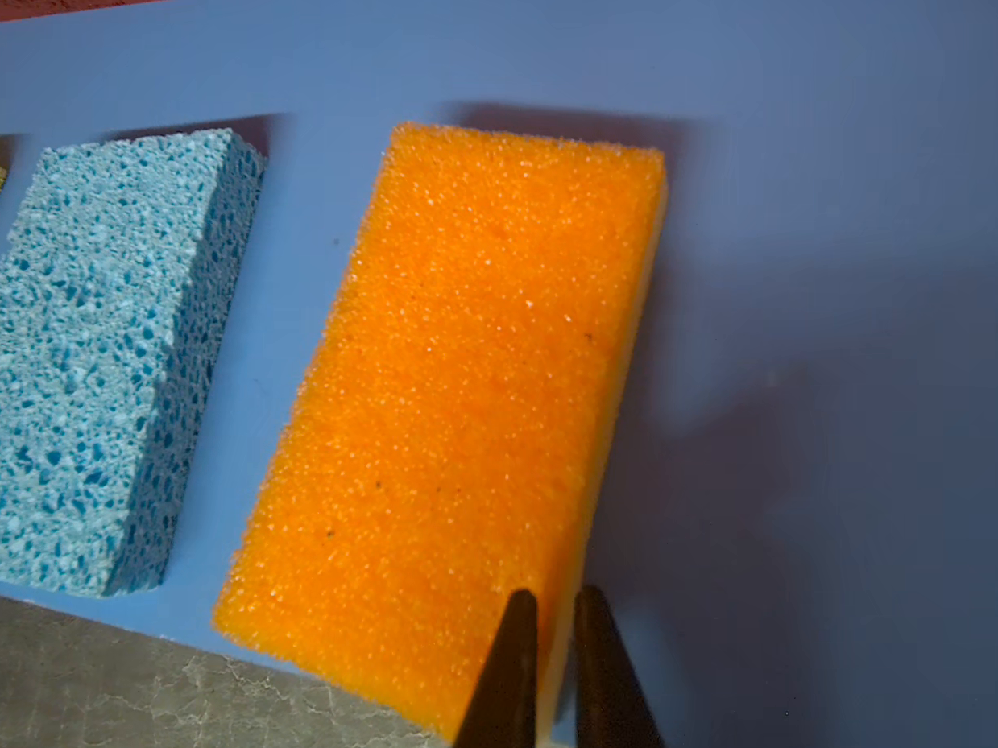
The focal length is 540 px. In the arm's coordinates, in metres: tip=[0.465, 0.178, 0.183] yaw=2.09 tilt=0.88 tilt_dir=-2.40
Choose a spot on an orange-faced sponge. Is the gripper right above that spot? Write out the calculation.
Orange-faced sponge: pixel (424, 506)
Spot straight below the gripper: (569, 609)
Error right in the picture ≈ -0.023 m
Error up in the picture ≈ 0.019 m
Picture right, in the arm's axes = (cos(yaw), sin(yaw)) = (cos(2.09), sin(2.09)) = (-0.496, 0.868)
Picture up, in the arm's axes = (-sin(yaw), cos(yaw)) = (-0.868, -0.496)
Move = error right · picture right + error up · picture up = -0.023 · (-0.496, 0.868) + 0.019 · (-0.868, -0.496) = (-0.005, -0.029) m
Goal = tip + move = (0.465, 0.178) + (-0.005, -0.029) = (0.460, 0.149) m
Distance to move = √((-0.005)² + (-0.029)²) = 0.029 m
Lined up (within 0.02 m)? 0.029 ≥ 0.02, so no
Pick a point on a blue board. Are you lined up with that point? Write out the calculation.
Blue board: pixel (962, 546)
Spot straight below the gripper: (569, 609)
Error right in the picture ≈ 0.076 m
Error up in the picture ≈ 0.011 m
Picture right, in the arm's axes = (cos(yaw), sin(yaw)) = (cos(2.09), sin(2.09)) = (-0.496, 0.868)
Picture up, in the arm's axes = (-sin(yaw), cos(yaw)) = (-0.868, -0.496)
Move = error right · picture right + error up · picture up = 0.076 · (-0.496, 0.868) + 0.011 · (-0.868, -0.496) = (-0.047, 0.061) m
Goal = tip + move = (0.465, 0.178) + (-0.047, 0.061) = (0.418, 0.239) m
Distance to move = √((-0.047)² + 0.061²) = 0.077 m
Lined up (within 0.02 m)? 0.077 ≥ 0.02, so no
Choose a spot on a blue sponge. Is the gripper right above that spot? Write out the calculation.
Blue sponge: pixel (43, 502)
Spot straight below the gripper: (569, 609)
Error right in the picture ≈ -0.131 m
Error up in the picture ≈ 0.022 m
Picture right, in the arm's axes = (cos(yaw), sin(yaw)) = (cos(2.09), sin(2.09)) = (-0.496, 0.868)
Picture up, in the arm's axes = (-sin(yaw), cos(yaw)) = (-0.868, -0.496)
Move = error right · picture right + error up · picture up = -0.131 · (-0.496, 0.868) + 0.022 · (-0.868, -0.496) = (0.046, -0.125) m
Goal = tip + move = (0.465, 0.178) + (0.046, -0.125) = (0.511, 0.053) m
Distance to move = √(0.046² + (-0.125)²) = 0.133 m
Lined up (within 0.02 m)? 0.133 ≥ 0.02, so no
